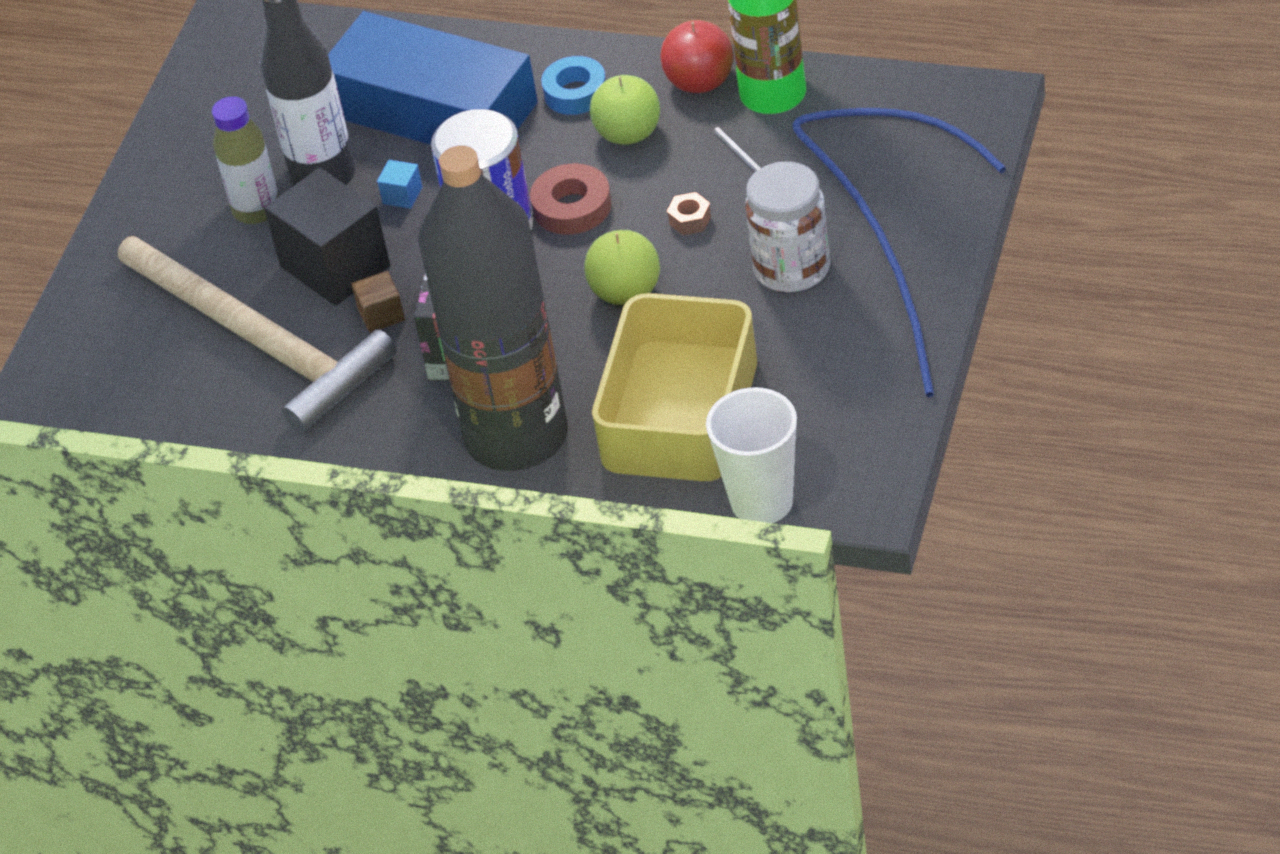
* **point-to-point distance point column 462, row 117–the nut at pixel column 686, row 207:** 0.2 m
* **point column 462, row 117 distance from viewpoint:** 2.9 m
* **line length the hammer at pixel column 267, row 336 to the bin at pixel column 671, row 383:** 0.4 m
